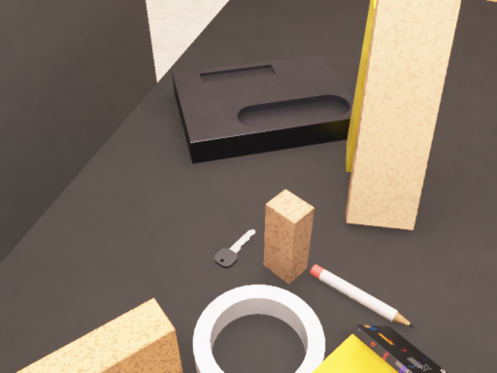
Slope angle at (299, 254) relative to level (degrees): 90
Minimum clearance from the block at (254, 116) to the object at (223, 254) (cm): 11.5
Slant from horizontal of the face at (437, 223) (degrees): 0
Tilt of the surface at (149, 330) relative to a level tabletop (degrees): 0
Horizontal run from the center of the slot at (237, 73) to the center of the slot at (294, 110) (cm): 10.6
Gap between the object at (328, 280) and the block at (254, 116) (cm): 17.4
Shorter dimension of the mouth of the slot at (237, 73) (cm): 2.4
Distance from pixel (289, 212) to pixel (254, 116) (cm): 22.5
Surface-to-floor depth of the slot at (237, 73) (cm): 0.4
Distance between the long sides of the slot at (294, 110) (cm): 4.5
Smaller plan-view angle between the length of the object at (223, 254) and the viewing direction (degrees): 39
